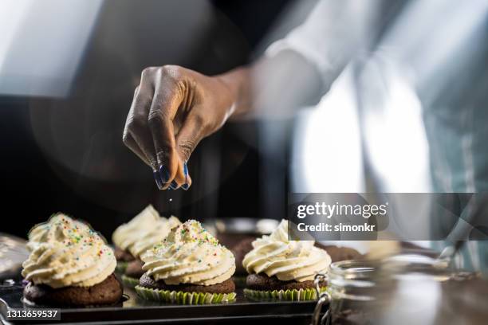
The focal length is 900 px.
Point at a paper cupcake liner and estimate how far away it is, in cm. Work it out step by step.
Pixel: (184, 296)
Opposite edges: (137, 293), (234, 299)
Span in the image = √((234 − 137)² + (299 − 293)²) = 97 px
Physical span ≈ 6.9 cm
Distance = focal length × physical span ÷ span in the image = 900 × 6.9 ÷ 97 = 64.0 cm
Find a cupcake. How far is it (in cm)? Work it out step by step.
Pixel: (188, 268)
Opposite edges: (144, 270), (234, 266)
Span in the image = √((234 − 144)² + (270 − 266)²) = 90 px
Physical span ≈ 6.4 cm
Distance = focal length × physical span ÷ span in the image = 900 × 6.4 ÷ 90 = 64.0 cm
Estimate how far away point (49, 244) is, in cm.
61.2
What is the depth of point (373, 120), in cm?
74.5
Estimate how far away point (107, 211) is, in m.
0.681
